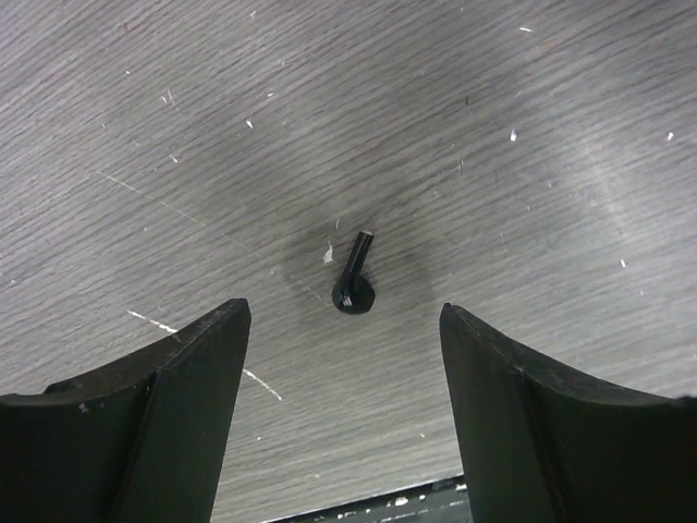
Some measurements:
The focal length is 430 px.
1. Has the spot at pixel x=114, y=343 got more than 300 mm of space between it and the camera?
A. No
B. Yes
A. No
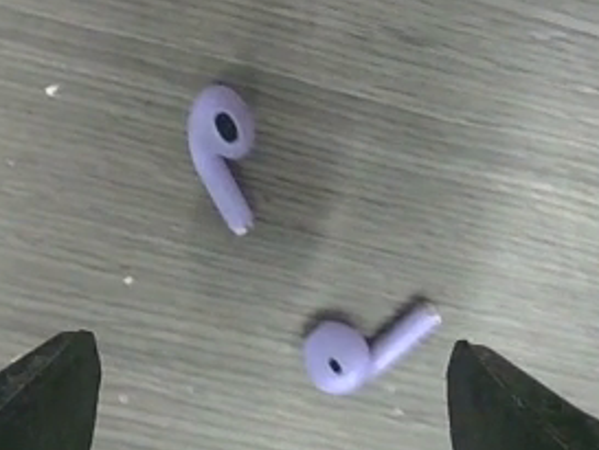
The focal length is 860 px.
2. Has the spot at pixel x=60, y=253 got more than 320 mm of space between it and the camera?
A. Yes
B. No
B. No
